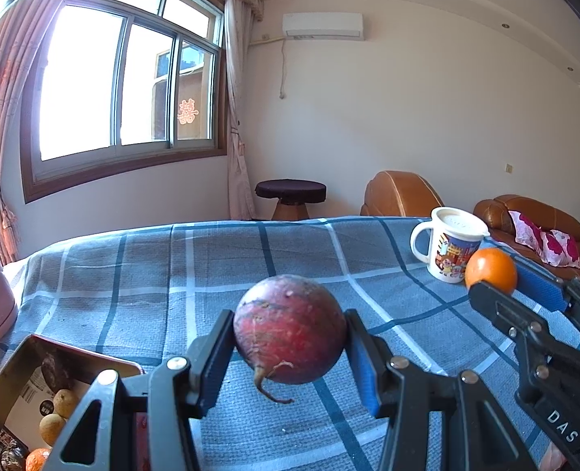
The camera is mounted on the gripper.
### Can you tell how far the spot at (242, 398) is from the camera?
0.16 m.

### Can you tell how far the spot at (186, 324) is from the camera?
0.23 m.

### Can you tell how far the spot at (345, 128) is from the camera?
2.22 m.

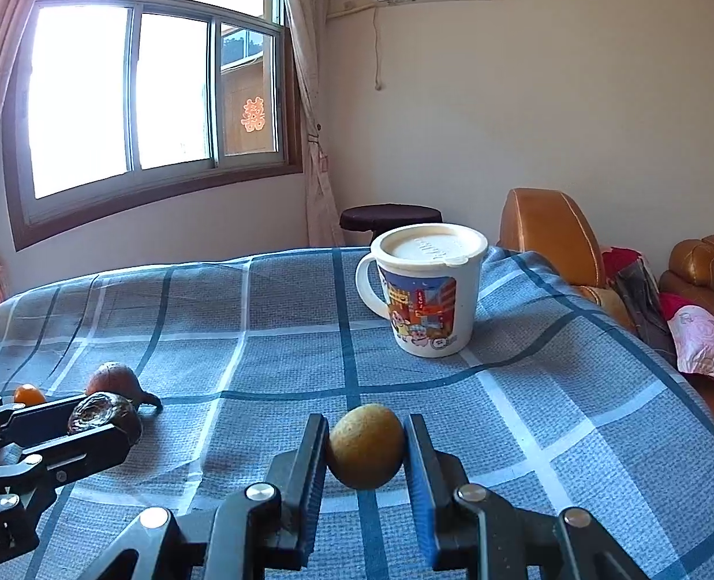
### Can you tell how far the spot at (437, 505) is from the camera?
0.07 m.

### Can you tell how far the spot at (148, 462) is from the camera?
0.19 m.

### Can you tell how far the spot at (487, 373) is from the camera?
0.26 m.

